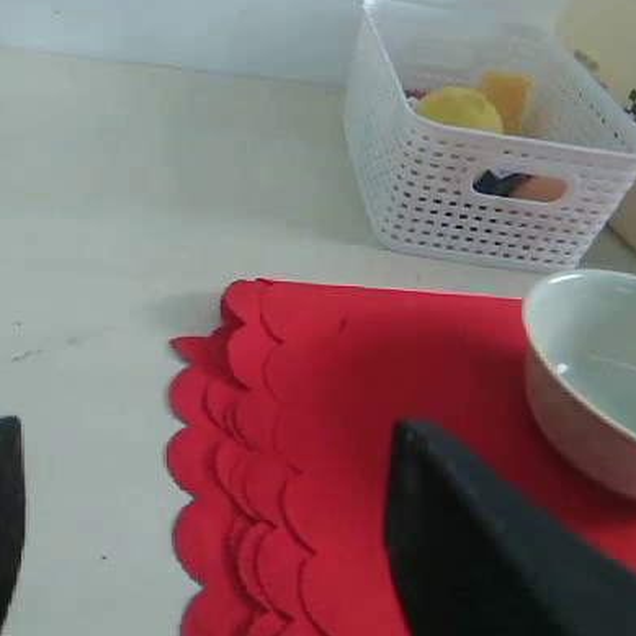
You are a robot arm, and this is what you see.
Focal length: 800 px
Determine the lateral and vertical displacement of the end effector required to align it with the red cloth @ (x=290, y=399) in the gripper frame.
right by 0.037 m and down by 0.116 m
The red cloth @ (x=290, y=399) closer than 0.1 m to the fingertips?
no
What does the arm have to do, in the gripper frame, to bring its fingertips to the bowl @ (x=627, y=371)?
right by 0.207 m, down by 0.120 m and forward by 0.256 m
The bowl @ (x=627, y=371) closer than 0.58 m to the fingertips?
yes
